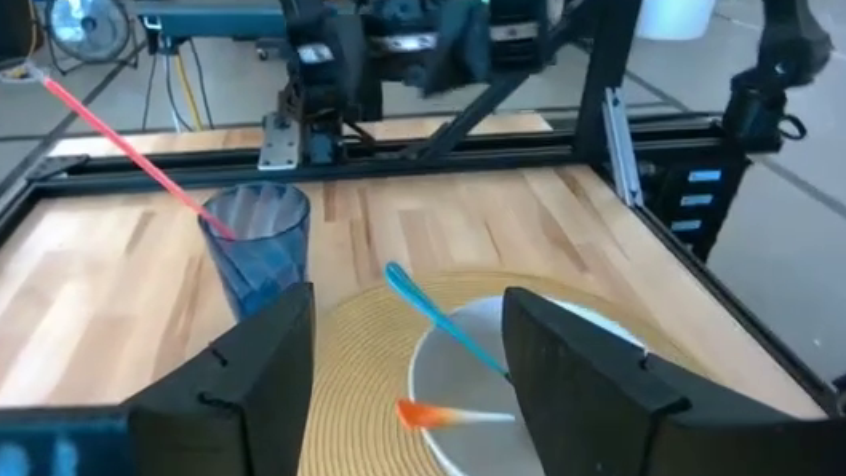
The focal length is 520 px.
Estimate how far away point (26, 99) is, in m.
3.409
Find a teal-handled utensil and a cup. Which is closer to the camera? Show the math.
Teal-handled utensil: pixel (485, 357), depth ≈ 39.1 cm
Cup: pixel (261, 210), depth ≈ 45.2 cm
Compare the depths: 39.1 < 45.2
Closer to the camera: teal-handled utensil
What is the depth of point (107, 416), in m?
0.036
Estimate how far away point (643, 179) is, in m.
0.710
